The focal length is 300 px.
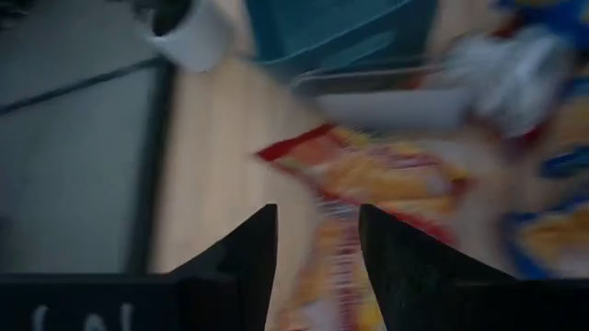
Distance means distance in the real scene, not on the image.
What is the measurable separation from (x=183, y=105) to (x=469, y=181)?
0.367m

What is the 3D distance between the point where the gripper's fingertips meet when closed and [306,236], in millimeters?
196

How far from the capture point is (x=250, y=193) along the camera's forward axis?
33.7 centimetres

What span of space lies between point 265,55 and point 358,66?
108 mm

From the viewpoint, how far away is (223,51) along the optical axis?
41.4 cm

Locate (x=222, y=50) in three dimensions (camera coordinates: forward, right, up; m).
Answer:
(0.413, -0.104, 0.165)

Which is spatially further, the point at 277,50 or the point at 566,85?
the point at 277,50

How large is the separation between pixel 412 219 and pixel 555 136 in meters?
0.145

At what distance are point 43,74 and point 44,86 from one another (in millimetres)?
132

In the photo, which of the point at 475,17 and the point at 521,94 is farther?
the point at 475,17

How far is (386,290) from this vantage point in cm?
8.4

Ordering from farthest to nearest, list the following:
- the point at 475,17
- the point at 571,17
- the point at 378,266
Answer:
1. the point at 475,17
2. the point at 571,17
3. the point at 378,266

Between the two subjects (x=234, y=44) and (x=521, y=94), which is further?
(x=234, y=44)

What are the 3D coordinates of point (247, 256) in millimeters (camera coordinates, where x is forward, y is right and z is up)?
(66, -11, -20)

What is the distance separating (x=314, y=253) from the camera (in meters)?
0.288

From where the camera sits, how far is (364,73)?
226mm

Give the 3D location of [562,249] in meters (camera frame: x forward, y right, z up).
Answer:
(0.217, 0.196, -0.060)

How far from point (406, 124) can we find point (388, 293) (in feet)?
0.691

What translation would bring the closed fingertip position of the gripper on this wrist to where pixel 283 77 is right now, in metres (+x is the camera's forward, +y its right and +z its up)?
(0.136, -0.021, 0.094)

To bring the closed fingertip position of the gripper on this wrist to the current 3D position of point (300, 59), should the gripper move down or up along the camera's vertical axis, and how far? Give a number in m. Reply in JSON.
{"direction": "up", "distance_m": 0.102}

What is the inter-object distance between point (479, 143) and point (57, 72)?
2849 millimetres

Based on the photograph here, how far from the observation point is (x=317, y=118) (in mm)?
330

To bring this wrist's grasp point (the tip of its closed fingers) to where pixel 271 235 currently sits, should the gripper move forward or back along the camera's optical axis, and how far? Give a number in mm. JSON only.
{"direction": "back", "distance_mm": 24}

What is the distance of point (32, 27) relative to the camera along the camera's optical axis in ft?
8.401

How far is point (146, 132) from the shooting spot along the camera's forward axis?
0.425 m

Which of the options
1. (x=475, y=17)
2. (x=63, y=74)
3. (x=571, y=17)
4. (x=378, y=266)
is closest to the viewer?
(x=378, y=266)

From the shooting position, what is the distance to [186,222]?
14.13 inches
